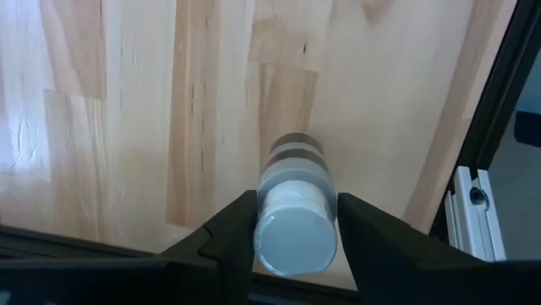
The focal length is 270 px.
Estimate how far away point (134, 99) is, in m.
0.17
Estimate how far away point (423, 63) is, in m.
0.16
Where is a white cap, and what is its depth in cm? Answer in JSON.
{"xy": [296, 232], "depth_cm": 8.5}
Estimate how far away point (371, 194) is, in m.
0.18
